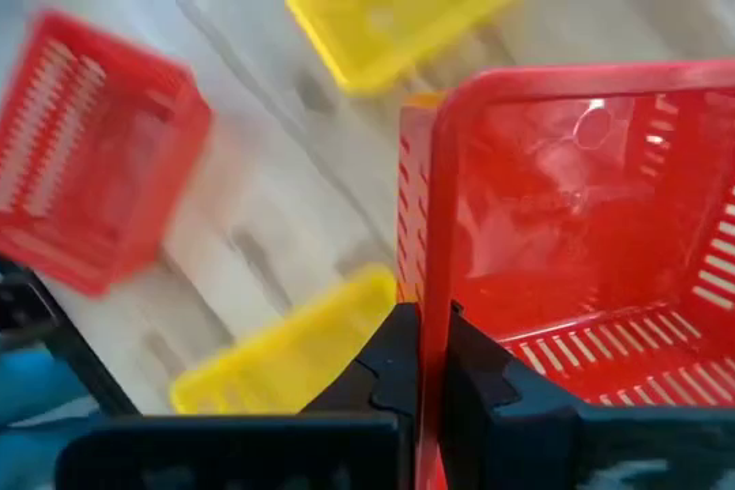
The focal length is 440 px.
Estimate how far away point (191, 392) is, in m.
0.263
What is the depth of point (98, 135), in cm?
32.8
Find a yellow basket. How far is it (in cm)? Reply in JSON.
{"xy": [270, 374], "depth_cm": 31.1}
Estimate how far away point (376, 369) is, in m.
0.070
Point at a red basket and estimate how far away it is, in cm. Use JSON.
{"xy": [94, 144], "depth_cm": 32.9}
